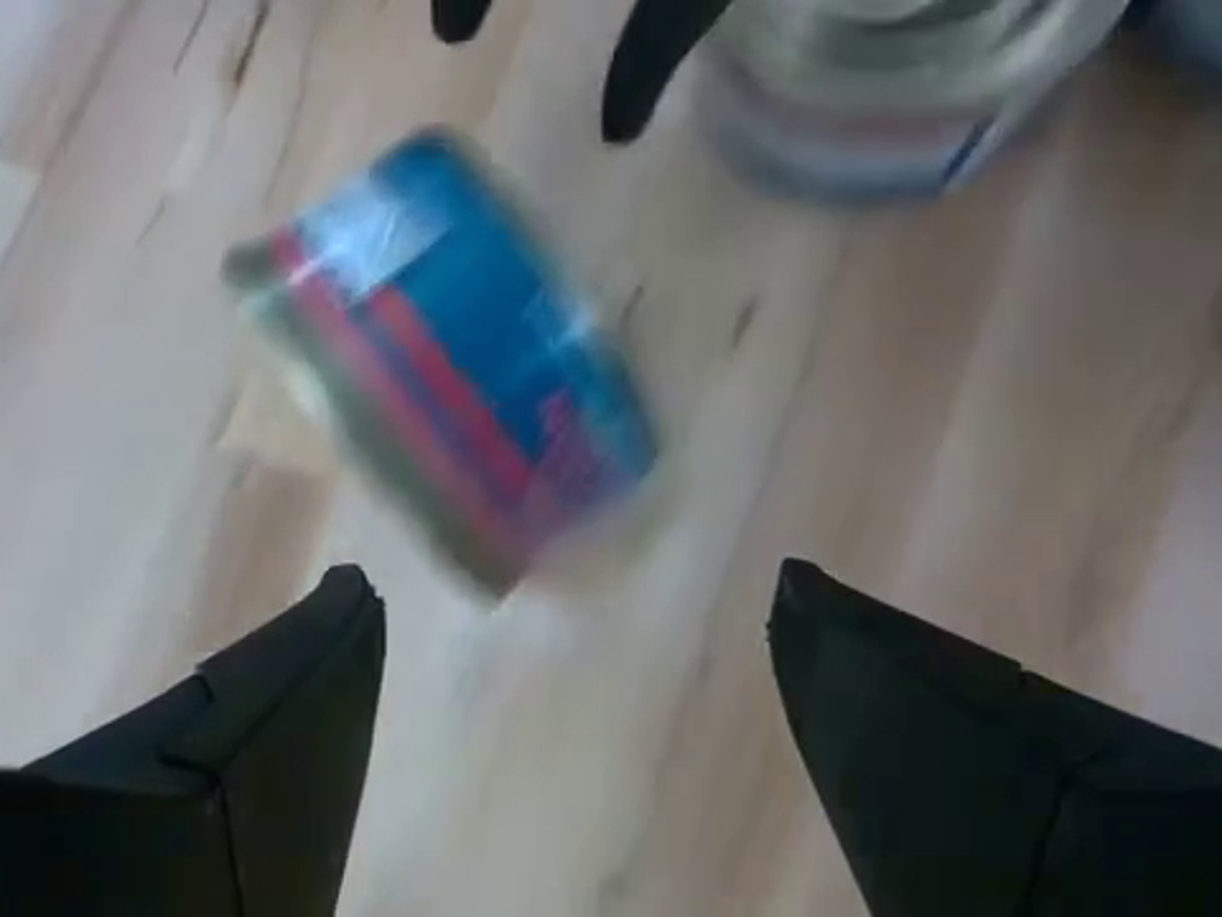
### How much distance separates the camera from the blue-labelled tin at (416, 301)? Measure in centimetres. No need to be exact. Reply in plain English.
The distance from the camera to the blue-labelled tin at (416, 301) is 13 centimeters.

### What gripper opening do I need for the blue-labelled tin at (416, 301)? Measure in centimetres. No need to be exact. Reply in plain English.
The span of the blue-labelled tin at (416, 301) from edge to edge is 4 centimeters.

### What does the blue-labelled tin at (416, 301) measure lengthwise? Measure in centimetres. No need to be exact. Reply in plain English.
The estimated length of the blue-labelled tin at (416, 301) is 7 centimeters.

